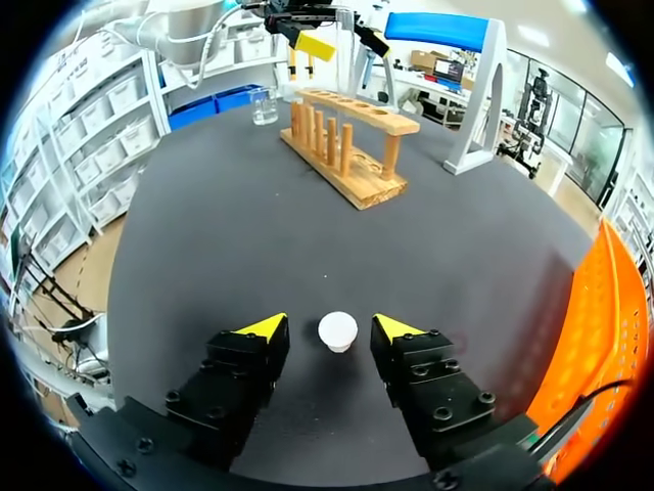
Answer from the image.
Operator: In three-dimensional space, how far apart are the counter at pixel (255, 224) and point (492, 265)?
(a) 15.5 inches
(b) 9.4 inches
(c) 25.7 inches
(d) 42.5 inches
Robot: b
Operator: Please compare the counter at pixel (255, 224) and point (361, 339) and say which is nearer to the camera.
(a) the counter at pixel (255, 224)
(b) point (361, 339)
Robot: b
Operator: Estimate how far from the lens point (194, 327) is.
(a) 0.5 inches
(b) 2.4 inches
(c) 1.1 inches
(d) 5.2 inches
Robot: d
Operator: quick q: point (360, 116) farther from cam than point (492, 265)?
(a) Yes
(b) No
Robot: a
Operator: Which object has the greater depth, point (441, 171) or point (267, 289)?
(a) point (267, 289)
(b) point (441, 171)
Robot: b
Operator: Can you measure point (194, 327) to point (361, 339)?
(a) 2.6 inches
(b) 5.0 inches
Robot: b
